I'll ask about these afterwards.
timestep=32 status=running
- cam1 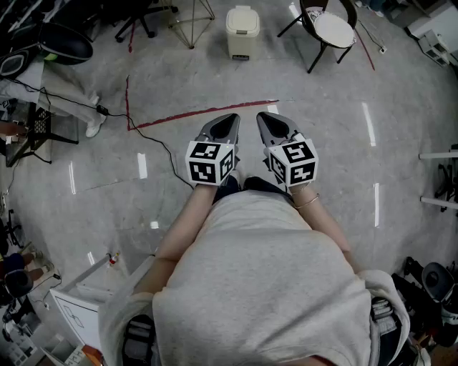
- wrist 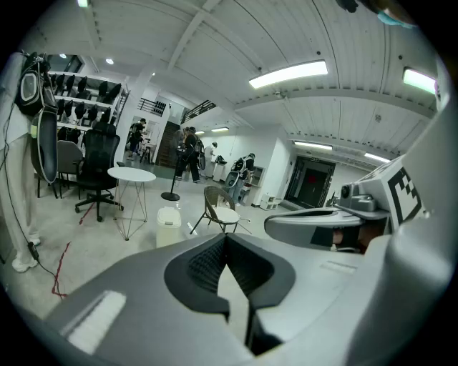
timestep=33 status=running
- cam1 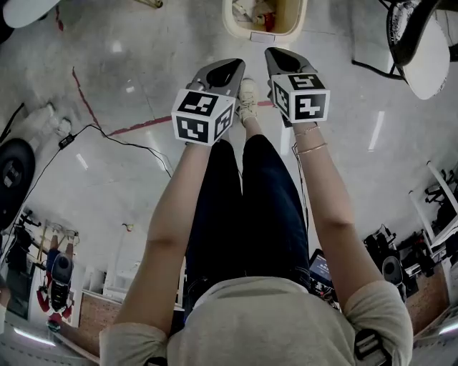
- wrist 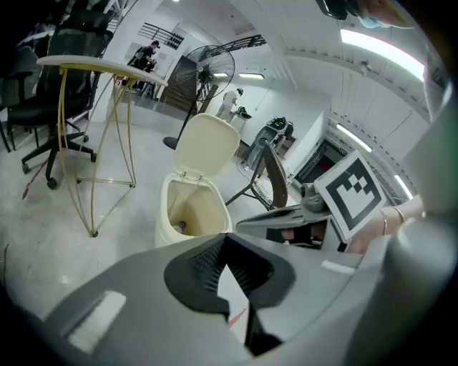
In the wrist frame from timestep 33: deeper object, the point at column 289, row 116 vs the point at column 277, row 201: the point at column 289, row 116
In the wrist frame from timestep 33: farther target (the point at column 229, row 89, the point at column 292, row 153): the point at column 229, row 89
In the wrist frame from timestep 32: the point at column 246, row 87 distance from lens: 1.95m
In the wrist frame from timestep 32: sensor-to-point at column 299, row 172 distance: 5.04m
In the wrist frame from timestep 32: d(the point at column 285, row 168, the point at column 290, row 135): 1.29m
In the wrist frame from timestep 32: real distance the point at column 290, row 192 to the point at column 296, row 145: 2.37m
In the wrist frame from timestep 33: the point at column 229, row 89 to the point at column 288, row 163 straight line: 4.05m
